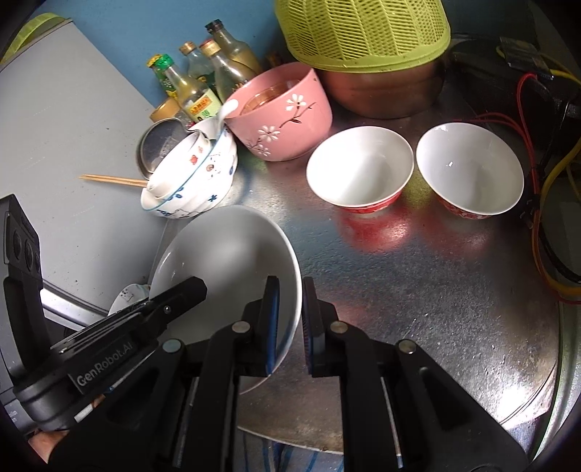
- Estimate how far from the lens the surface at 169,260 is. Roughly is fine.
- 140 mm
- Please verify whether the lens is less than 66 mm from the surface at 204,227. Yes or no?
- no
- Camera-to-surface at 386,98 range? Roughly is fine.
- 236 mm
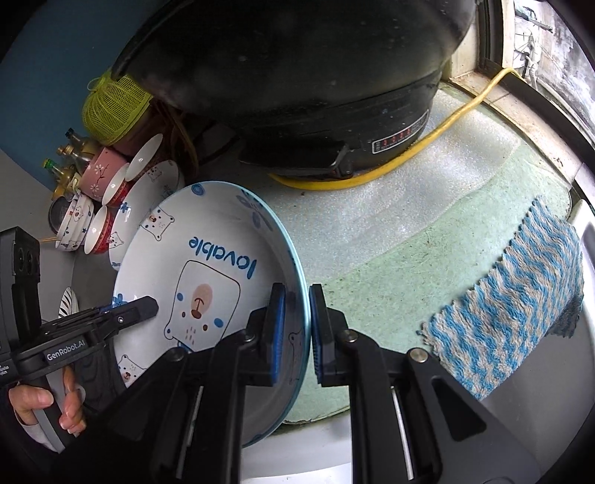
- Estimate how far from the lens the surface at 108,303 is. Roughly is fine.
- 297 mm
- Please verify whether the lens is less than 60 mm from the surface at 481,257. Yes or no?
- no
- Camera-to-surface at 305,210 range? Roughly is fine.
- 198 mm
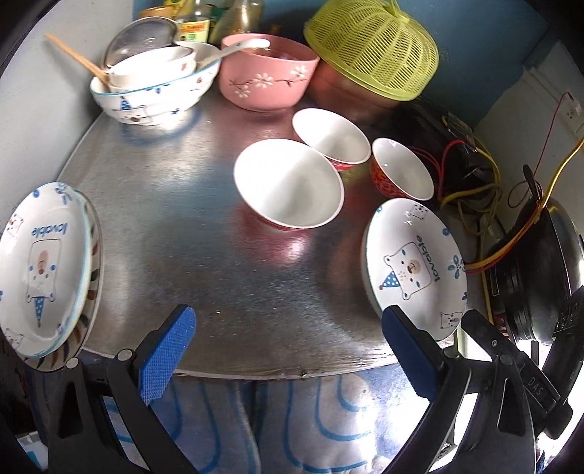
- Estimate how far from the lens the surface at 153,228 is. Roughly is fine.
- 199 mm
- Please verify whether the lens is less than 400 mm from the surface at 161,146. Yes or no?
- yes
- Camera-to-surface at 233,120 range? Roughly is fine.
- 293 mm
